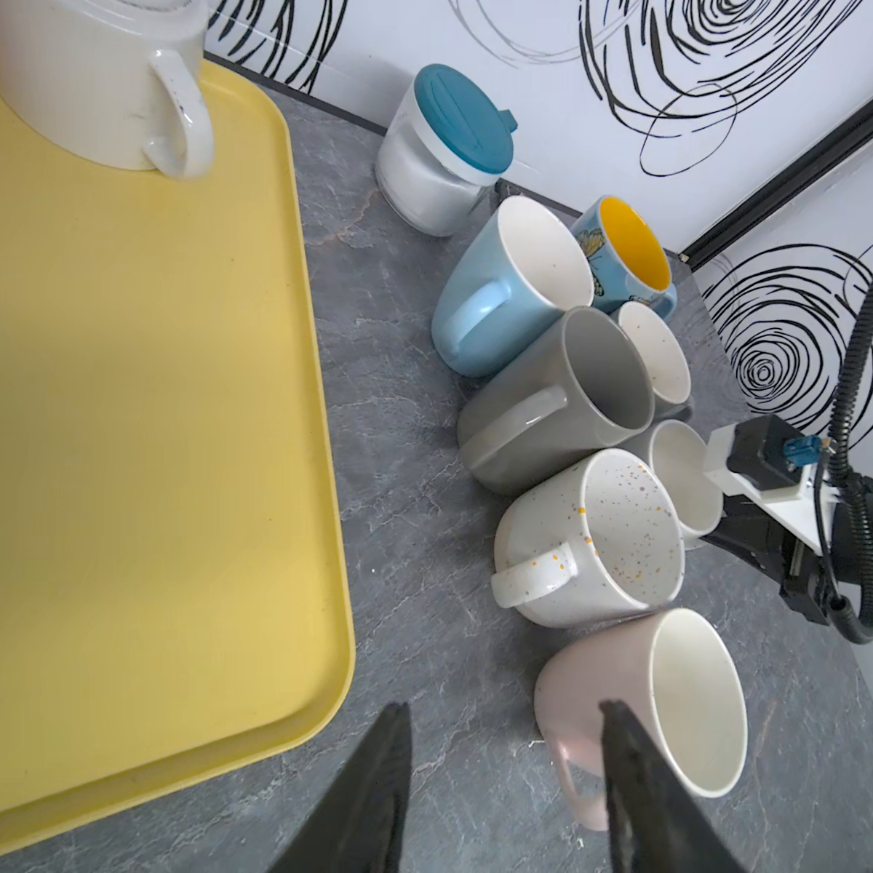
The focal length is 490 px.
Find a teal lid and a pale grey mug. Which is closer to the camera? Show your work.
Teal lid: pixel (466, 122), depth ~ 35.4 cm
Pale grey mug: pixel (568, 401), depth ~ 26.6 cm
Compare the depths: 26.6 < 35.4
Closer to the camera: pale grey mug
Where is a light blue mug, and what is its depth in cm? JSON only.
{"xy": [520, 280], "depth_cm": 28.5}
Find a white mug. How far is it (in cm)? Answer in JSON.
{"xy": [93, 65], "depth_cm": 21.9}
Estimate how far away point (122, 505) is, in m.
0.212
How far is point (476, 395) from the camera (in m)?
0.374
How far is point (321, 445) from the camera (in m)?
0.270
